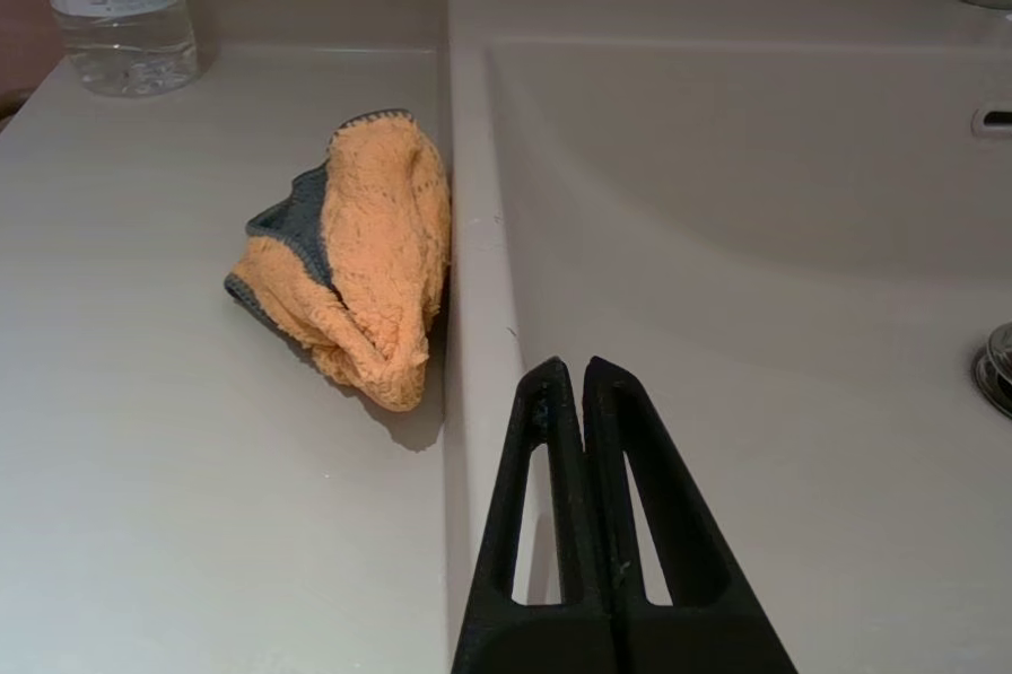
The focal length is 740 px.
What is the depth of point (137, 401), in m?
0.26
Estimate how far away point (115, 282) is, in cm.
30.2
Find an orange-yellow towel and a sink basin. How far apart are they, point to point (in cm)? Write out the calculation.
Orange-yellow towel: at (352, 255), depth: about 22.1 cm
Sink basin: at (803, 250), depth: about 38.3 cm
Offset across the image: about 20.4 cm
Depth offset = 38.3 - 22.1 = 16.2 cm
Distance = sqrt(offset across the image^2 + depth offset^2) = sqrt(20.4^2 + 16.2^2) = 26.0 cm
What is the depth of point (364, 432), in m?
0.25
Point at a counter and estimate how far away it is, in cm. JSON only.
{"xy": [70, 452], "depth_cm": 24.3}
